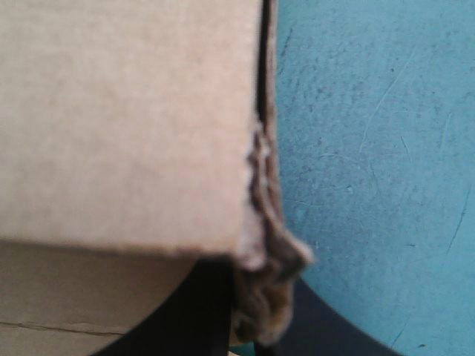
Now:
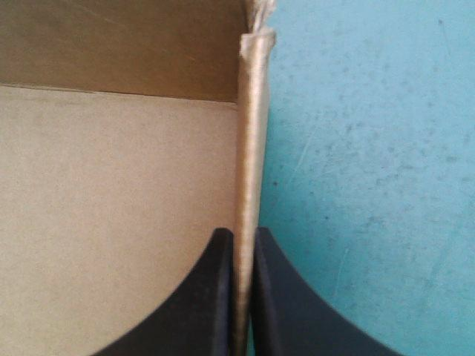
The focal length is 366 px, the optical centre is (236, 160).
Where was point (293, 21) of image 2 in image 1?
out of view
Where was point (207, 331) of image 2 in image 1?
on the gripper
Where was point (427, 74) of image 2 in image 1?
out of view
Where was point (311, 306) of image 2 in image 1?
on the gripper
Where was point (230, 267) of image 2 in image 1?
on the gripper
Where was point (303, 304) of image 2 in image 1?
on the gripper
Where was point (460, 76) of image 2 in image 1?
out of view
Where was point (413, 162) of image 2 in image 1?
out of view
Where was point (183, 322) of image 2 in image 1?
on the gripper
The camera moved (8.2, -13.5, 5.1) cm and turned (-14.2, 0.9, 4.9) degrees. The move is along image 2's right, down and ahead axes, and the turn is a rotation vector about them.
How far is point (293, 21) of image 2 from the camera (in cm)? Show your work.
Same point in image 1: out of view, so can't triangulate
Estimated depth ≈ 18.1 cm
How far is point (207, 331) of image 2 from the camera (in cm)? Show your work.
Same point in image 1: it moves with the camera, so can't triangulate
Estimated depth ≈ 6.6 cm
